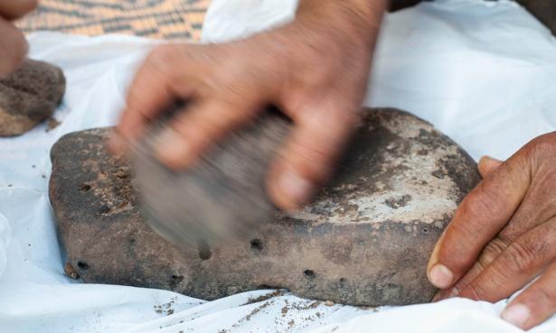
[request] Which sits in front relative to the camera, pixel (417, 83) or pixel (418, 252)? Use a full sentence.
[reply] Of pixel (417, 83) and pixel (418, 252), the one in front from the camera's view is pixel (418, 252).
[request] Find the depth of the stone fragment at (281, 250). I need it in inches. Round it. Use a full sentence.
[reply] Seen from the camera, the stone fragment at (281, 250) lies at a depth of 23in.
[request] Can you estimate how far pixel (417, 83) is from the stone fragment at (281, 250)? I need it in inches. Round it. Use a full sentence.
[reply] A straight line from the stone fragment at (281, 250) to pixel (417, 83) would be 9in long.
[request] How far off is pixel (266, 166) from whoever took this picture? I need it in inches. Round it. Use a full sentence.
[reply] The scene depth at pixel (266, 166) is 21in.
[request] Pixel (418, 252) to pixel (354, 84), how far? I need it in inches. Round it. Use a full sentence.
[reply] The vector from pixel (418, 252) to pixel (354, 84) has a length of 4in.
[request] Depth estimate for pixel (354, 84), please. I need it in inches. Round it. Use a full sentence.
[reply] Pixel (354, 84) lies at roughly 22in from the camera.
